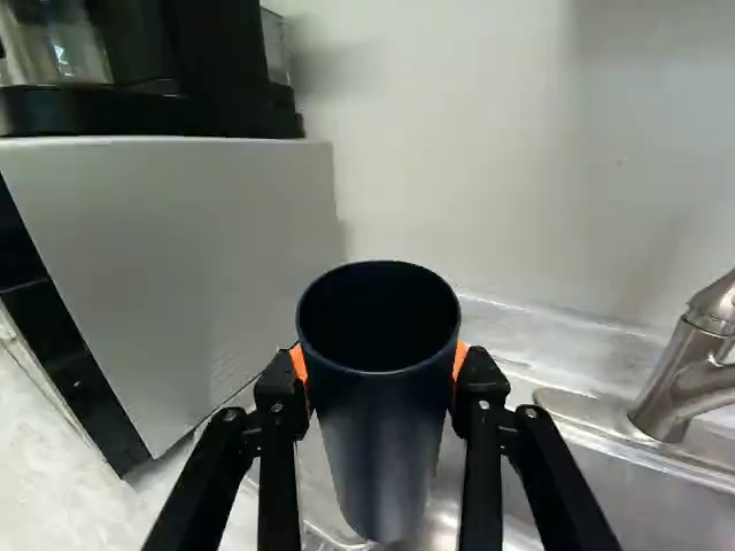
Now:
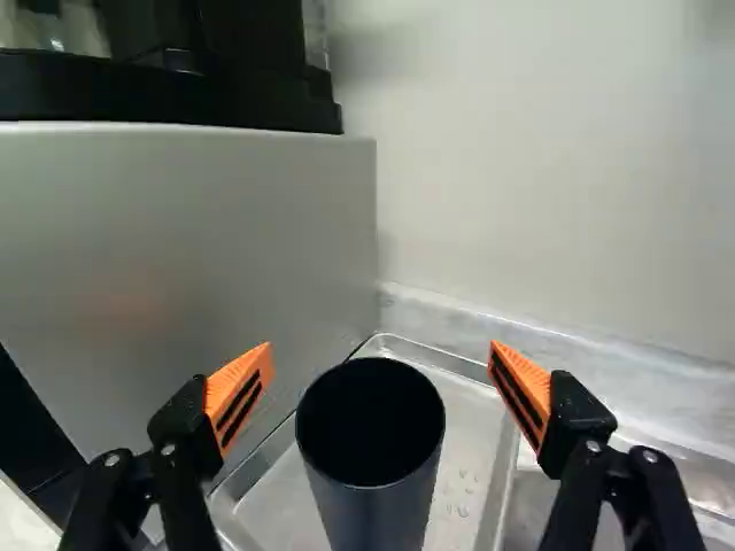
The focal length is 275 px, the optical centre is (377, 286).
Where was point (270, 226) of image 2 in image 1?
[242, 212]
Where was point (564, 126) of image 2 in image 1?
[479, 133]
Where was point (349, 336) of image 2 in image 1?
hidden
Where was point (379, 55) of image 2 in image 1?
[335, 71]
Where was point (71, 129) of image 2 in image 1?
[100, 142]
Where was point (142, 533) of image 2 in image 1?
[146, 448]
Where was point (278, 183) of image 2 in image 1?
[247, 178]
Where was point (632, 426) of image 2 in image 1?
[546, 373]
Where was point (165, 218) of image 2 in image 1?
[163, 204]
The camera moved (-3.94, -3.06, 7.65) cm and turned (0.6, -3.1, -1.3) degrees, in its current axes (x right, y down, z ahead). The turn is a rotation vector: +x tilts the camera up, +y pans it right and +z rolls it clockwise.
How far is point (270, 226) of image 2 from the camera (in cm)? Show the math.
In image 1: (242, 212)
Lens distortion: small
Without the rotation = (242, 212) rotated by (-0.6, 3.1, 1.3) degrees = (262, 214)
Shift in y = 214 - 226 = -12 px
Pixels from centre = 214 - 286 = -72 px
Depth = (focal length * move down - pixels from centre * move ahead) / shift = (275 * (-3.06) - (-72) * 7.65) / (-12) = (-841.5 - (-550.8)) / (-12) = -290.7 / (-12) = 24.2 cm
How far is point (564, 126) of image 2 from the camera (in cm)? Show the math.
In image 1: (479, 133)
Lens distortion: small
Without the rotation = (479, 133) rotated by (-0.6, 3.1, 1.3) degrees = (499, 136)
Shift in x = 499 - 564 = -65 px
Pixels from centre = 499 - 377 = 122 px
Depth = (focal length * move right - pixels from centre * move ahead) / shift = (275 * (-3.94) - 122 * 7.65) / (-65) = (-1083.5 - 933.3) / (-65) = -2016.8 / (-65) = 31.0 cm
